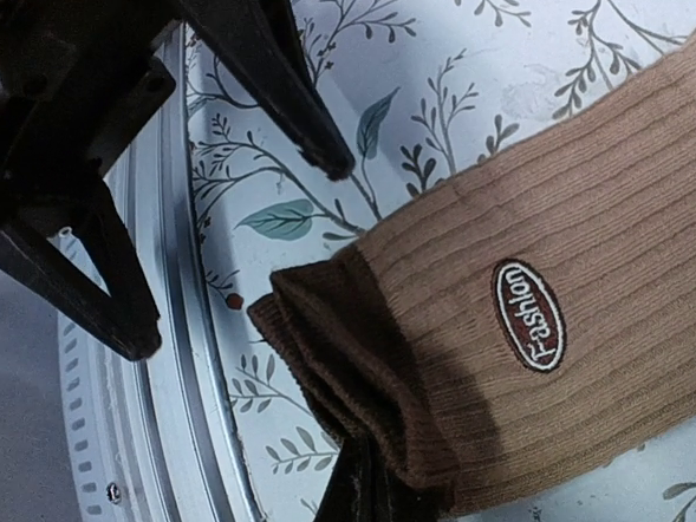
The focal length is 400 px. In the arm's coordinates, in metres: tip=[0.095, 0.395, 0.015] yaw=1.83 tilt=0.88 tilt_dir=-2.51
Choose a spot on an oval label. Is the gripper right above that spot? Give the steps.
Oval label: at (531, 319)
Where the gripper would land: (382, 448)
Error right in the picture ≈ 0.041 m
Error up in the picture ≈ 0.029 m
Picture right, in the arm's axes = (cos(yaw), sin(yaw)) = (cos(1.83), sin(1.83)) = (-0.256, 0.967)
Picture up, in the arm's axes = (-sin(yaw), cos(yaw)) = (-0.967, -0.256)
Move = error right × picture right + error up × picture up = 0.041 × (-0.256, 0.967) + 0.029 × (-0.967, -0.256) = (-0.039, 0.032) m
Target = tip + move = (0.095, 0.395) + (-0.039, 0.032) = (0.056, 0.427) m
Distance to move = √((-0.039)² + 0.032²) = 0.050 m
Lined up (within 0.02 m)? 0.050 ≥ 0.02, so no
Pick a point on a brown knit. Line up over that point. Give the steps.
Brown knit: at (610, 217)
Where the gripper would land: (382, 448)
Error right in the picture ≈ 0.064 m
Error up in the picture ≈ 0.051 m
Picture right, in the arm's axes = (cos(yaw), sin(yaw)) = (cos(1.83), sin(1.83)) = (-0.256, 0.967)
Picture up, in the arm's axes = (-sin(yaw), cos(yaw)) = (-0.967, -0.256)
Move = error right × picture right + error up × picture up = 0.064 × (-0.256, 0.967) + 0.051 × (-0.967, -0.256) = (-0.066, 0.049) m
Target = tip + move = (0.095, 0.395) + (-0.066, 0.049) = (0.029, 0.444) m
Distance to move = √((-0.066)² + 0.049²) = 0.082 m
Lined up to begin with (within 0.02 m)? 0.082 ≥ 0.02, so no
